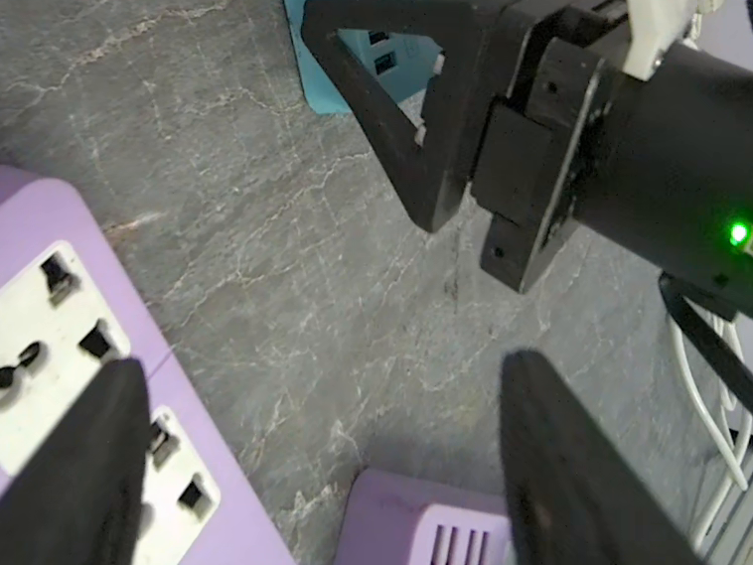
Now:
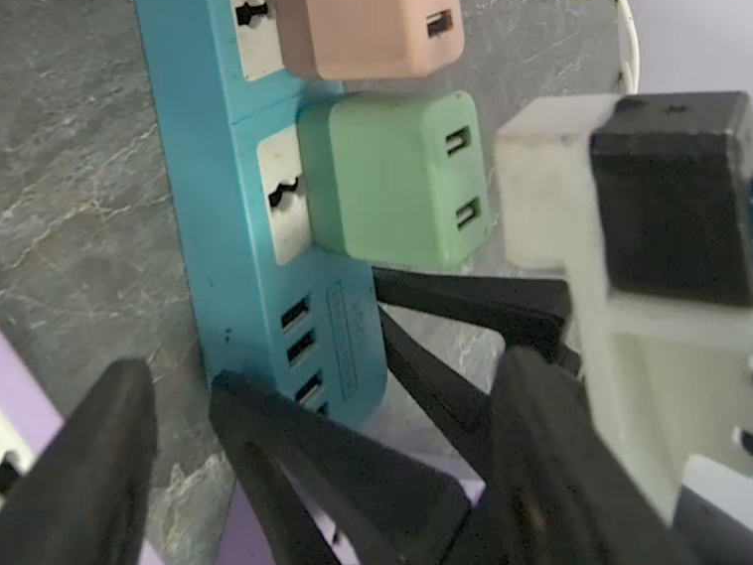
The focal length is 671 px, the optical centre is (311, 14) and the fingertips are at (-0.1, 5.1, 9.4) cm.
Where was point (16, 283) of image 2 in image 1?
[183, 338]
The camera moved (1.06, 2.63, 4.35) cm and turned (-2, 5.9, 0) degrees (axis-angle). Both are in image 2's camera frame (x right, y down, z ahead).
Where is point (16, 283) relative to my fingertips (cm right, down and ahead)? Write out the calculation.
Match in image 1: (183, 338)
Lens distortion: small
Without the rotation = (183, 338) rotated by (2, -5.9, 0) degrees = (112, 317)
Shift in x = 112 − 16 = 96 px
Pixels from centre = 112 − 311 = -199 px
Depth = (focal length × move right − pixels from centre × move ahead) ÷ shift = (671 × 1.06 − (-199) × 4.35) ÷ 96 = (711.26 − (-865.65)) ÷ 96 = 1576.91 ÷ 96 = 16.4 cm
Right of the camera ≈ -7.3 cm
Down from the camera ≈ 6.2 cm
Offset = (right, down, depth) − fingertips = (-7.3, 6.2, 16.4) − (-0.1, 5.1, 9.4) = (-7.2, 1.1, 7.0) cm
Is that point where the fingertips would close? no
